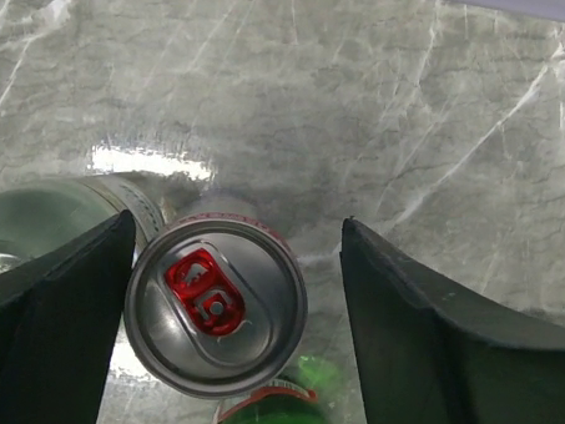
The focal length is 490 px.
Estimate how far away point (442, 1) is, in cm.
27.4
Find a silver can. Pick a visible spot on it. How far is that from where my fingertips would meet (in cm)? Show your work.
Where the fingertips would meet: at (237, 228), depth ≈ 14.9 cm
Silver can: at (215, 298), depth ≈ 13.5 cm
Ahead = object depth − fingertip depth = 13.5 − 14.9 = -1.4 cm
Right of the fingertips ≈ -0.6 cm
Down from the fingertips ≈ 1.8 cm
Distance = √(ahead² + right² + down²) = √((-1.4)² + (-0.6)² + 1.8²) = 2.4 cm
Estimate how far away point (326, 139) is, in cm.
27.2
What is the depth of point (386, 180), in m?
0.27
